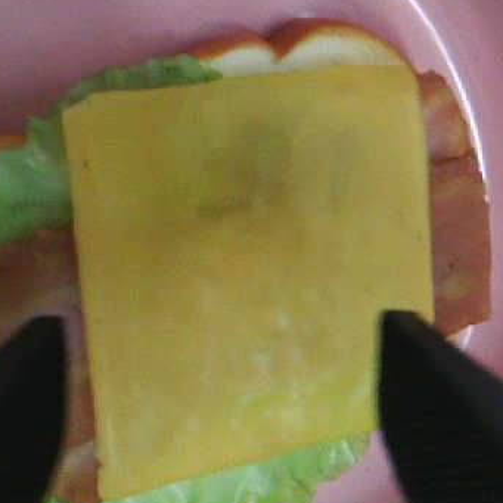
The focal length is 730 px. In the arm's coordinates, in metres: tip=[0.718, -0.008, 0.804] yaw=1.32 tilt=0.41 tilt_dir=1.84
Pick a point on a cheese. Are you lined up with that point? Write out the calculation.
Cheese: pixel (254, 207)
Where the gripper would land: (163, 303)
Offset right in the image ≈ 0.020 m
Offset up in the image ≈ 0.020 m
Image right, in the arm's axes = (cos(yaw), sin(yaw)) = (cos(1.32), sin(1.32)) = (0.248, 0.969)
Image up, in the arm's axes = (-sin(yaw), cos(yaw)) = (-0.969, 0.248)
Move = offset right · image right + offset up · image up = 0.020 · (0.248, 0.969) + 0.020 · (-0.969, 0.248) = (-0.014, 0.024) m
Target = tip + move = (0.718, -0.008) + (-0.014, 0.024) = (0.704, 0.016) m
Length of the move = √((-0.014)² + 0.024²) = 0.028 m
Lined up (within 0.02 m)? 0.028 ≥ 0.02, so no
